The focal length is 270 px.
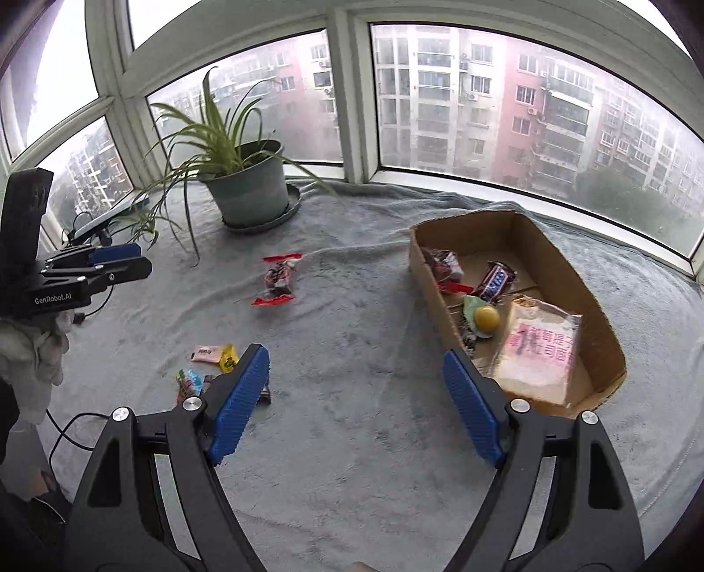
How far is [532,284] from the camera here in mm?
292

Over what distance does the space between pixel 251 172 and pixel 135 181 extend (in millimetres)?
667

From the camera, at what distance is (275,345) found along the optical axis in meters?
0.280

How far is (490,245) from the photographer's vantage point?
0.335 meters

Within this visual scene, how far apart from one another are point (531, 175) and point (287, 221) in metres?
0.431

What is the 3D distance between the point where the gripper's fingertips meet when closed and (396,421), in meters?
0.130

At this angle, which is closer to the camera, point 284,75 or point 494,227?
point 494,227

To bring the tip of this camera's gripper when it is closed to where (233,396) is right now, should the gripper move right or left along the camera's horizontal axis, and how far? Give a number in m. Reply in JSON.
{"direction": "left", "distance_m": 0.040}

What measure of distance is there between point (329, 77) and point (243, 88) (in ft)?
0.659

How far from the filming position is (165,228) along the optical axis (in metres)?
0.482

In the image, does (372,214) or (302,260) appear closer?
(302,260)

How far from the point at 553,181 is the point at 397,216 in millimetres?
299

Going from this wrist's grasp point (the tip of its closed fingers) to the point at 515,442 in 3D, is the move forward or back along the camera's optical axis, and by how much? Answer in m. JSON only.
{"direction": "back", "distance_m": 0.074}

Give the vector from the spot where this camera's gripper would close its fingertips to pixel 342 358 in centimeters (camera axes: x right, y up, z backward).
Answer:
(-1.2, -4.4, -13.4)

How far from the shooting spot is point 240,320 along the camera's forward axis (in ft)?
1.001

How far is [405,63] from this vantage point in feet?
1.056

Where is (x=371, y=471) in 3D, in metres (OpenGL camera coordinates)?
(0.015, -0.163, -0.186)

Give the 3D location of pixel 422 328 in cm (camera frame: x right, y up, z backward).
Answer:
(7.3, -5.3, -27.8)

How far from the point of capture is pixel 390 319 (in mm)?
289

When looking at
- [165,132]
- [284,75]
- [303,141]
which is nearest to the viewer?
[284,75]

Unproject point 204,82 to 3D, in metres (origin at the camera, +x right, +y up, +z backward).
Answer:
(-0.252, 0.332, -0.317)

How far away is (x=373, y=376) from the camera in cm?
24.7

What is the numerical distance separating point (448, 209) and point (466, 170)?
0.305ft

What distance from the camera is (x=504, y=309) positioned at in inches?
10.52

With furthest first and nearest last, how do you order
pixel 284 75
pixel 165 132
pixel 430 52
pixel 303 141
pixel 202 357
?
pixel 165 132
pixel 303 141
pixel 284 75
pixel 430 52
pixel 202 357

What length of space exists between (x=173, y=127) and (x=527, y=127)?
861mm

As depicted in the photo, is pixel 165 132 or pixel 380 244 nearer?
pixel 380 244
